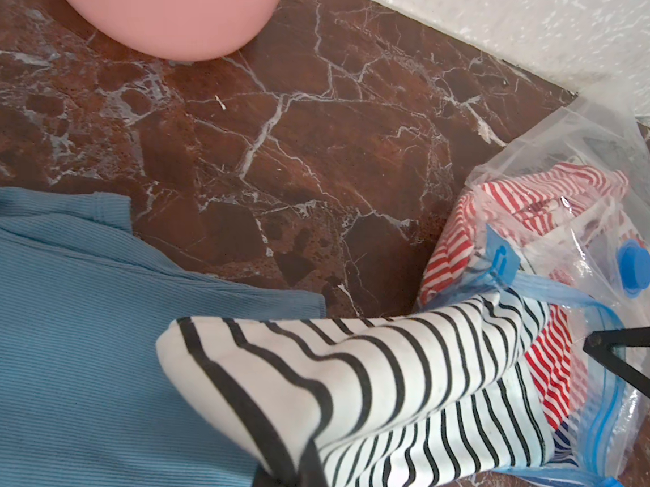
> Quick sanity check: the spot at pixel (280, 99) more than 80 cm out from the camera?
No
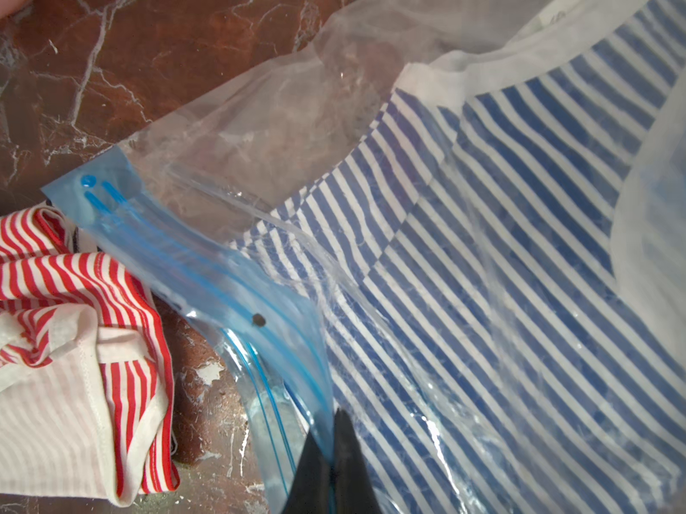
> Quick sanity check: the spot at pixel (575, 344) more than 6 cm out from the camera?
Yes
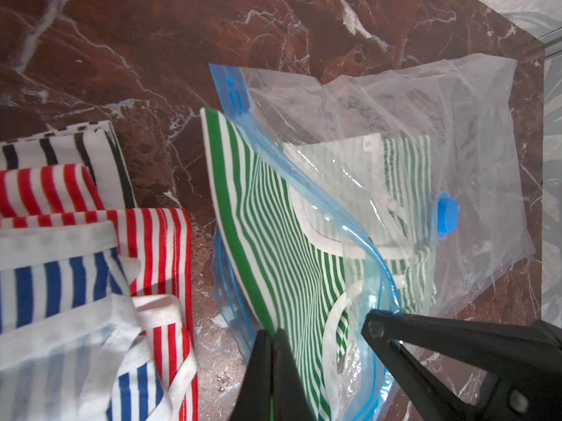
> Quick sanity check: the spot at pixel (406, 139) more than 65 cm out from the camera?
No
